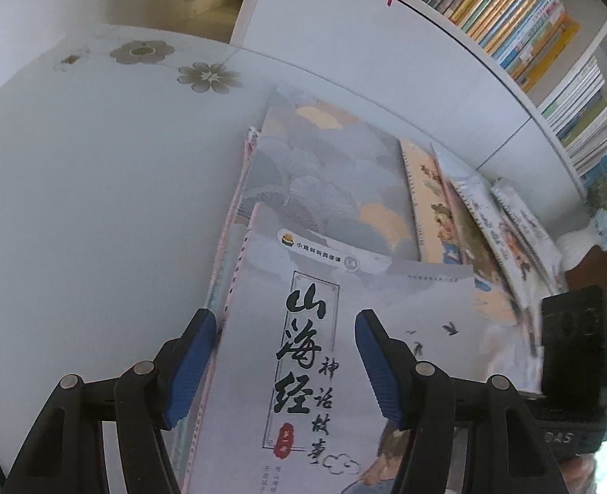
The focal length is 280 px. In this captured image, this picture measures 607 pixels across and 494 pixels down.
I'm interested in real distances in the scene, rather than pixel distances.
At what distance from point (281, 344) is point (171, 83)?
10.31 inches

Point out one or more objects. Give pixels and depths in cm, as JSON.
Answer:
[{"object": "white shelf", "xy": [376, 33], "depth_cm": 28.3}, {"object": "white table", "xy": [64, 212], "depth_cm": 12.2}]

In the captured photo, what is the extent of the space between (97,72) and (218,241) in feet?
0.852

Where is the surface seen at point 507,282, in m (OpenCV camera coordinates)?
(0.251, 0.044, 0.265)

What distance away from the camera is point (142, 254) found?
135 mm

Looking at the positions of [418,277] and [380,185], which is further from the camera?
[380,185]

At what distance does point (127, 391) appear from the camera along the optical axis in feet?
0.207

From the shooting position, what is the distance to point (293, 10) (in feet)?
0.872

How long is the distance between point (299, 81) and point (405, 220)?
0.225 metres

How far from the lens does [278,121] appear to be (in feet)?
0.789

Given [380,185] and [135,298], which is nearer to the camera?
[135,298]

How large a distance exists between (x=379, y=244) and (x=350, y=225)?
27mm

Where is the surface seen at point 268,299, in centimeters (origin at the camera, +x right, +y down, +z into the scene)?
(-1.9, 2.8, 14.3)

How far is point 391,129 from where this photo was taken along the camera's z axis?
13.34 inches

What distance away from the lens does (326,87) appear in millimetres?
331

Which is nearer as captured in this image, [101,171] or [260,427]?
[260,427]

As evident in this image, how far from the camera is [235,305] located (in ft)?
0.428

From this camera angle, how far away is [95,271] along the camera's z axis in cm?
11.8
